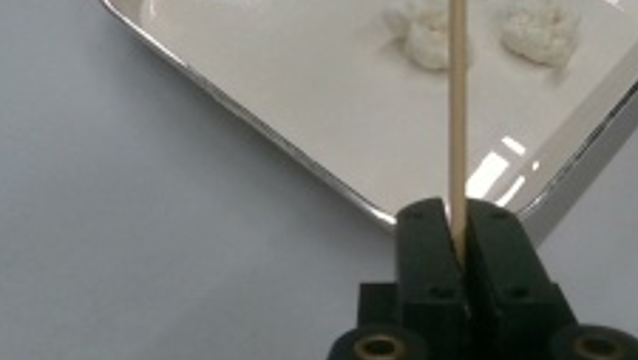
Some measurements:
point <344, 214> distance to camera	16.2 cm.
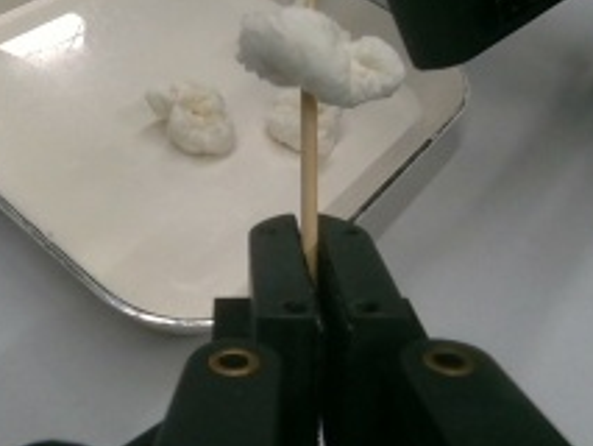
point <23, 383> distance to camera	13.1 cm.
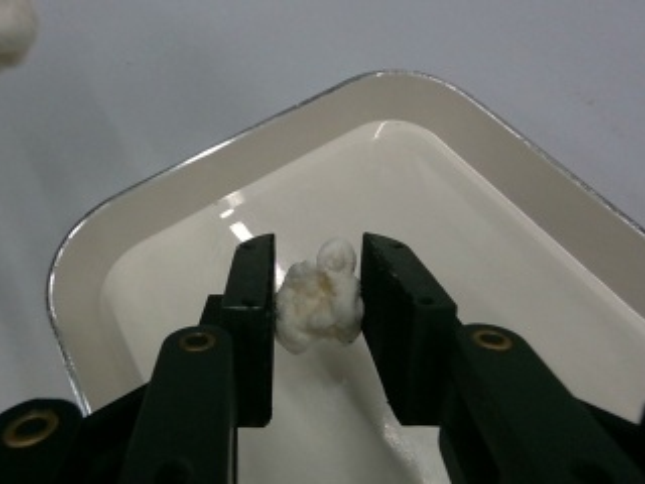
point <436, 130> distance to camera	16.7 cm.
